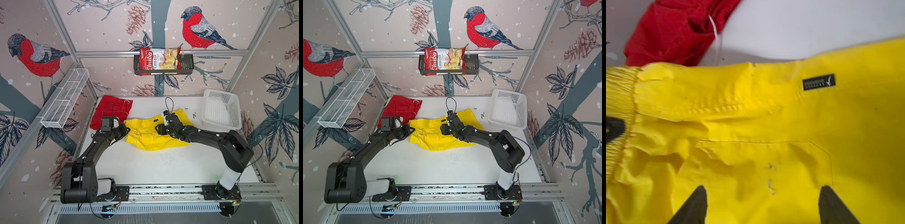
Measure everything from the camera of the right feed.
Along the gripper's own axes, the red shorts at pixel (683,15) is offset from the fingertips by 15.7 cm to the left, 4.3 cm up and 33.7 cm forward.
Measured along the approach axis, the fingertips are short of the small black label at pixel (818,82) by 14.8 cm.
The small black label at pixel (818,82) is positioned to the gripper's right.
